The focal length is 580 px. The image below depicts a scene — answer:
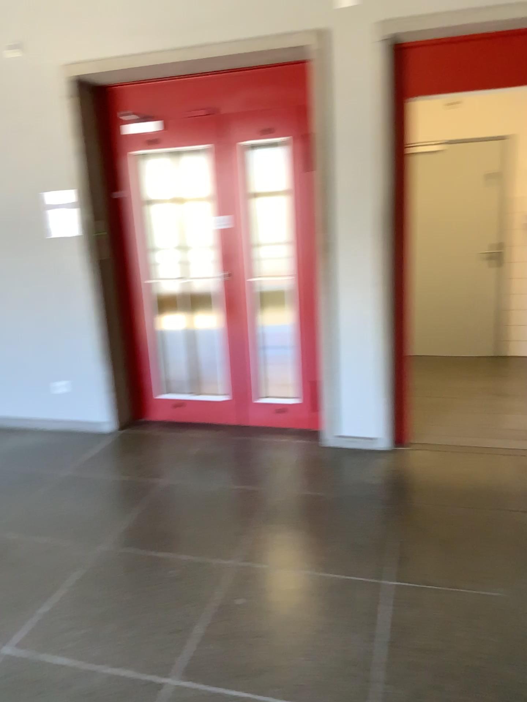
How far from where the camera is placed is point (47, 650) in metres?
2.14

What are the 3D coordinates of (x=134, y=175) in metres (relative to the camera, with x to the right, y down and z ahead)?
(-0.88, -1.16, 4.03)

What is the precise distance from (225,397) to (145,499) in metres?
1.20

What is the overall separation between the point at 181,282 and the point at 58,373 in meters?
1.16

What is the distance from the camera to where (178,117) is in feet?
12.7

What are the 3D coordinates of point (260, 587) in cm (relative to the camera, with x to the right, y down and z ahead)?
(-1, 100, 241)

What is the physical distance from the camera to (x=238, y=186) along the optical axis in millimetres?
3836

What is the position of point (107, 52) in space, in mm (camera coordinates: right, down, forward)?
(-964, -1810, 3631)

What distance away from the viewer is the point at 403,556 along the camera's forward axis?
256 cm

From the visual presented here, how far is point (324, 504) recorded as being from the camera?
3.05m

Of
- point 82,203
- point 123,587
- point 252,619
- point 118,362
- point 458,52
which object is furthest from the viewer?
point 118,362

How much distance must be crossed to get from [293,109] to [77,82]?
1.40 metres

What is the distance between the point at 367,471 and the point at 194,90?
2.64m

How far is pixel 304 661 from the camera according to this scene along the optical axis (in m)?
2.02

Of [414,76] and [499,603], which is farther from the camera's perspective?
[414,76]

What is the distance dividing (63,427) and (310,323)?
80.4 inches

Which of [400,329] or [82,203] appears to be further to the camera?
[82,203]

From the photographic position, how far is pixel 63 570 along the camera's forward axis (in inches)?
103

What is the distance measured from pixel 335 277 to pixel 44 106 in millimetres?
2232

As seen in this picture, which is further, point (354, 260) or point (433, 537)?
point (354, 260)

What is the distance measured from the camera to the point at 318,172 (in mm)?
3539

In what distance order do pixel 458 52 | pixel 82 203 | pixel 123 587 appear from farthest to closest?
pixel 82 203 > pixel 458 52 > pixel 123 587

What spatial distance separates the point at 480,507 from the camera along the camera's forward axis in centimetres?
294
